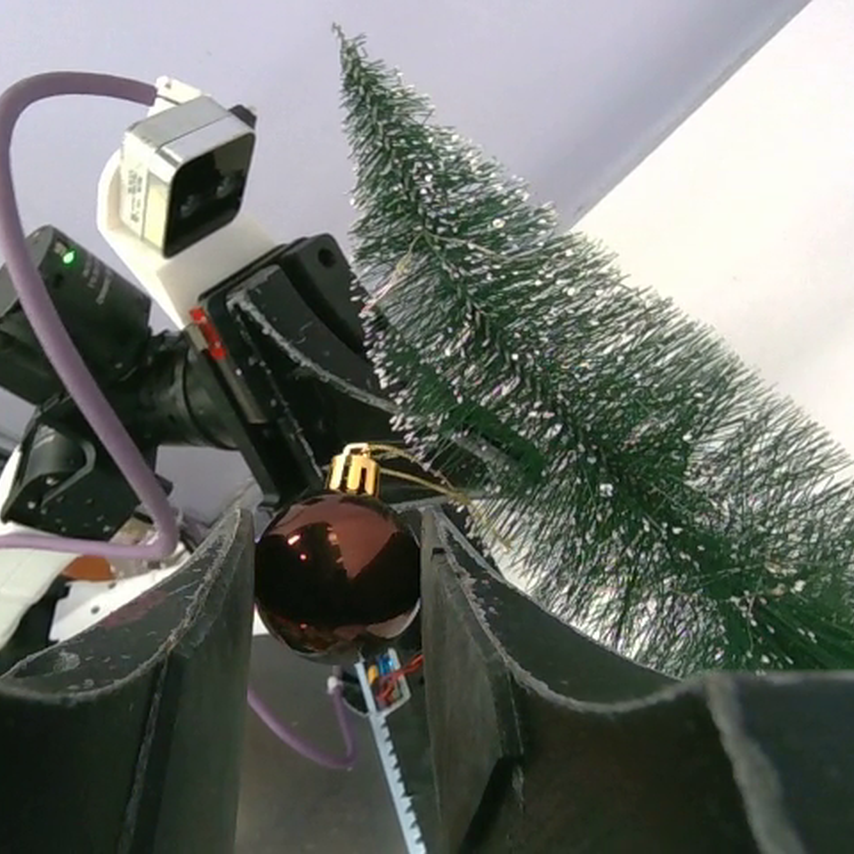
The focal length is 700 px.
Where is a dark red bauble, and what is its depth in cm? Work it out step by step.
Location: (335, 555)
Edge pixels: (337, 493), (337, 662)
Apparent size = 662 - 493 = 169 px
Actual size ≈ 3.4 cm
Distance from the camera = focal length · actual size / apparent size = 700 · 3.4 / 169 = 14.1 cm
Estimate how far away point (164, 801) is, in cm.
6.5
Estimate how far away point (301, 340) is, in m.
0.241
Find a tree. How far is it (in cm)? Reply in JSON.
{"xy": [671, 507], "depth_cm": 18.6}
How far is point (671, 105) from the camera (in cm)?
67.3
